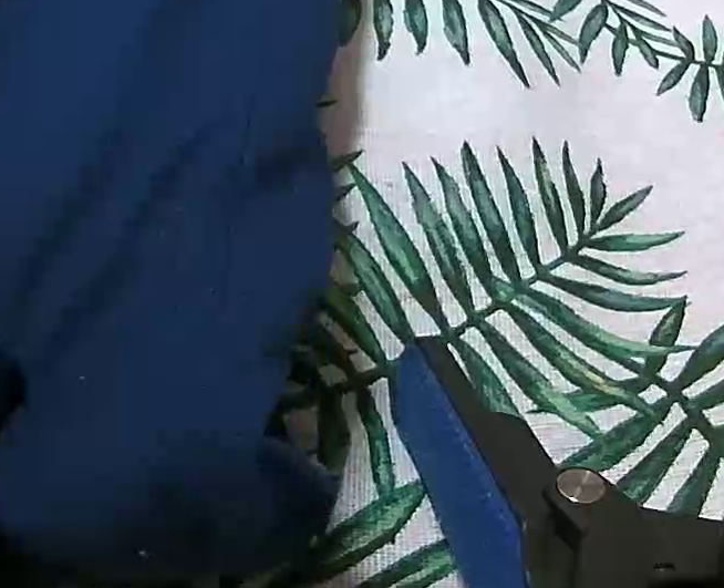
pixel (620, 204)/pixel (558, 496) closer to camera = Pixel (558, 496)
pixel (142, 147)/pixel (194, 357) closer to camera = Pixel (194, 357)
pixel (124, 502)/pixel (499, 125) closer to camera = Pixel (124, 502)
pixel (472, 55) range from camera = 17.6 centimeters
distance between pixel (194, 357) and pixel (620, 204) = 10.3 centimeters
